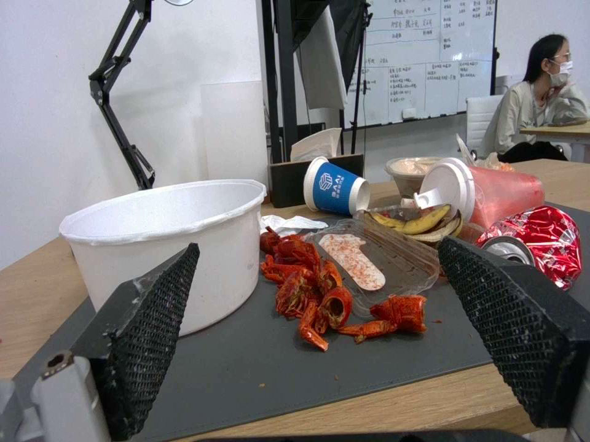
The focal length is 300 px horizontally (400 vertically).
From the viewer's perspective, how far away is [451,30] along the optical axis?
2.58 m

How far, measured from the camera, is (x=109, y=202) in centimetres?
38.0

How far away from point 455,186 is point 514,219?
0.275 ft

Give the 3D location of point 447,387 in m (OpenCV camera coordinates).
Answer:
(0.107, 0.085, 0.209)

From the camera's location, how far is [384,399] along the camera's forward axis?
0.21 meters

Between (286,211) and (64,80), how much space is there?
0.57m

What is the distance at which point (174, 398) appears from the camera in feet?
0.74

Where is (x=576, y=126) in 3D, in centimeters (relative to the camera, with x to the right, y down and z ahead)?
(144.3, -38.8, 151.6)

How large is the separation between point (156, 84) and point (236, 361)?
659 mm

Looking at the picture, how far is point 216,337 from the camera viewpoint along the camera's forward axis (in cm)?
28.9

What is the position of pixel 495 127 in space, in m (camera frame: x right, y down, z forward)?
(1.358, -0.507, 2.013)

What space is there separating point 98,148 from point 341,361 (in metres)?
0.78

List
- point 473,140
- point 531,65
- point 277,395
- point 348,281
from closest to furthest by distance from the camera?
point 277,395
point 348,281
point 531,65
point 473,140

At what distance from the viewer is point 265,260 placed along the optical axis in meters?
0.44

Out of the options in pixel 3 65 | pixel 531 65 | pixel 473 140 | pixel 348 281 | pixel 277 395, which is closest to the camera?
pixel 277 395

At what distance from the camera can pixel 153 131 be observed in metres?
0.75

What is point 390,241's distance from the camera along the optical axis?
388mm

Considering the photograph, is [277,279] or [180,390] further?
[277,279]

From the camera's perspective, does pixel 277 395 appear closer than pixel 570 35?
Yes

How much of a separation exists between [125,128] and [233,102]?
11.06 inches

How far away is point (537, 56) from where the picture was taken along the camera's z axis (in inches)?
72.69

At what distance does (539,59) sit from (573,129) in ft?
1.86
